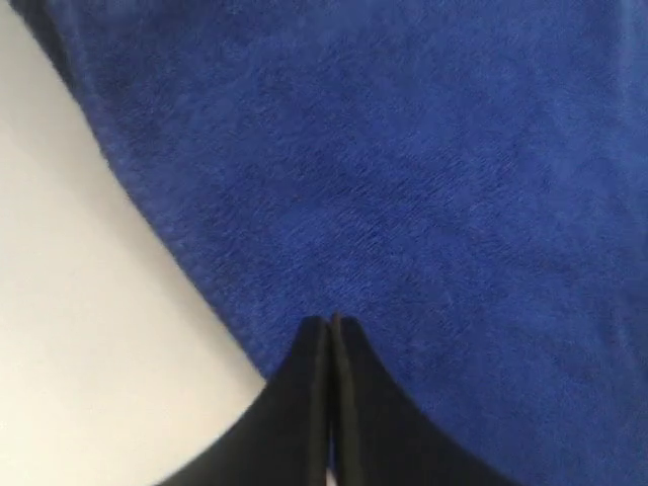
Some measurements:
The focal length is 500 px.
Operator: quick check: the spot at (616,182) or the blue towel seen at (405,152) closer to cam?
Robot: blue towel seen at (405,152)
Operator: Could you check which is nearer to the camera, the spot at (402,462) or the spot at (106,147)?
Robot: spot at (402,462)
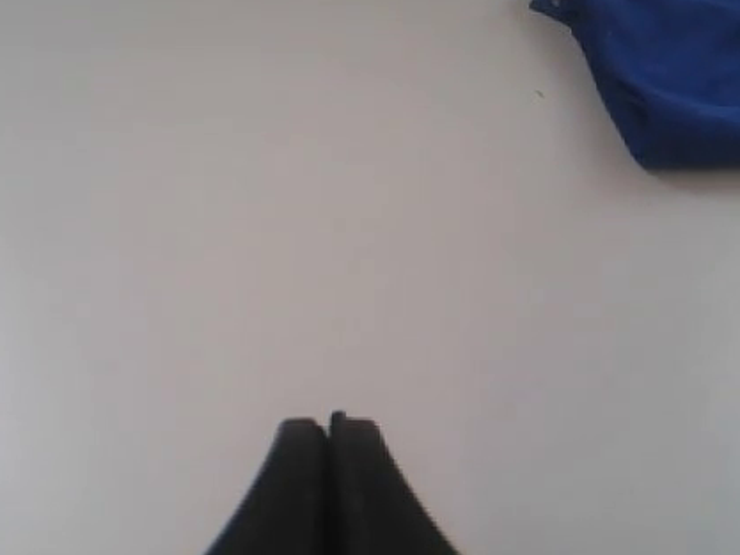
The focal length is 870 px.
Operator: quick check: the spot at (444,477) or the spot at (543,330) closer to cam?
Robot: spot at (444,477)
Operator: Could you check which is nearer to the camera, the spot at (410,520) or the spot at (478,243)?
Robot: spot at (410,520)
